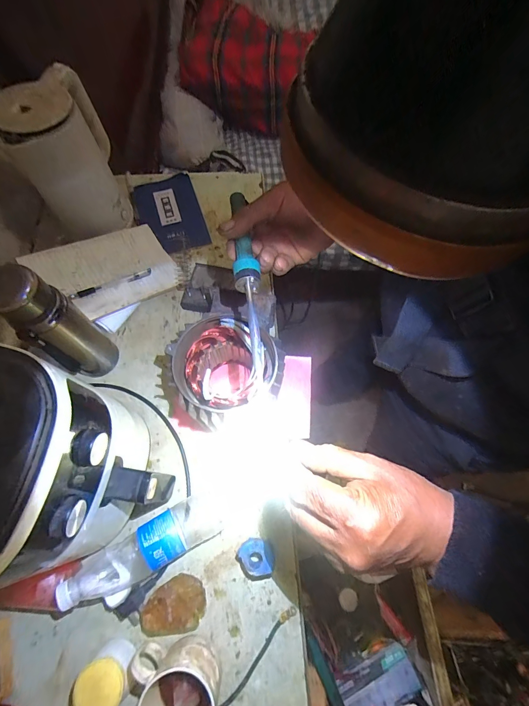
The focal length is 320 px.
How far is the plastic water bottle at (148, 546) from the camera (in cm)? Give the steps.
Edges: (56, 606), (222, 503)
Physical span across the line of sight ≈ 27.0 cm
Span in the image = √((222 - 56)² + (606 - 503)²) = 195 px
Distance from the camera = focal length × physical span / span in the image = 320 × 27.0 / 195 = 44.3 cm
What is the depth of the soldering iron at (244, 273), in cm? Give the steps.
Edges: (244, 197), (253, 377)
Physical span across the line of sight ≈ 18.4 cm
Span in the image = √((253 - 244)² + (377 - 197)²) = 180 px
Distance from the camera = focal length × physical span / span in the image = 320 × 18.4 / 180 = 32.7 cm
